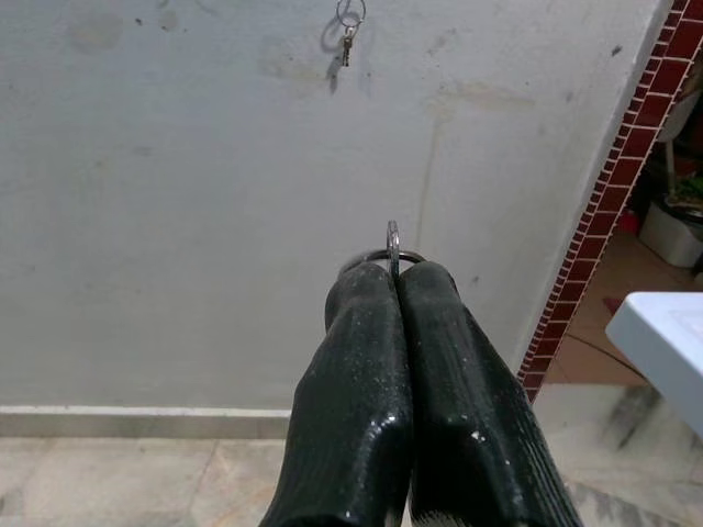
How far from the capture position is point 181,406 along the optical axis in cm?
97.9

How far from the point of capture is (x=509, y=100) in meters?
0.706

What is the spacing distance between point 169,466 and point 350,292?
3.458 ft

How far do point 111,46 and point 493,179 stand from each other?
621mm

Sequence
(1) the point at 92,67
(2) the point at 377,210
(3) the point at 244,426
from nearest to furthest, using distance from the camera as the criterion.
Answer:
1. (1) the point at 92,67
2. (2) the point at 377,210
3. (3) the point at 244,426

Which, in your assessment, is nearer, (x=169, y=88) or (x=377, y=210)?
(x=169, y=88)

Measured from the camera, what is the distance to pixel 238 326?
0.878m

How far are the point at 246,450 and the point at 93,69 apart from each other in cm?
80.2

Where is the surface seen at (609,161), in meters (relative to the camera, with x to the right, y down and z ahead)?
(0.439, -0.158, 0.746)

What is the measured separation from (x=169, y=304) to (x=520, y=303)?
0.690 m

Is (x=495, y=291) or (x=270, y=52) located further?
(x=495, y=291)

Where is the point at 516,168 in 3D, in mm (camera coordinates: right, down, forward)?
(291, -150, 767)

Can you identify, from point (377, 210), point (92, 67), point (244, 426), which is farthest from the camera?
point (244, 426)

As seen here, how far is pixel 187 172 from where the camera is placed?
72.4 cm

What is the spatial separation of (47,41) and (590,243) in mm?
922

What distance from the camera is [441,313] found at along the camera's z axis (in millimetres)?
73

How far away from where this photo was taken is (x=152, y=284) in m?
0.825

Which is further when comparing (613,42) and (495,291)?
(495,291)

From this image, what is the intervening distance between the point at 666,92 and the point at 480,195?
1.026 feet

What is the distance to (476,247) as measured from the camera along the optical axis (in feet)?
2.753

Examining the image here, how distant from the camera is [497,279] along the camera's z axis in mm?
876

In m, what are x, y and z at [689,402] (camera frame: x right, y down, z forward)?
(0.253, 0.108, 0.328)

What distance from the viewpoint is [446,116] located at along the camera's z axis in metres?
0.712
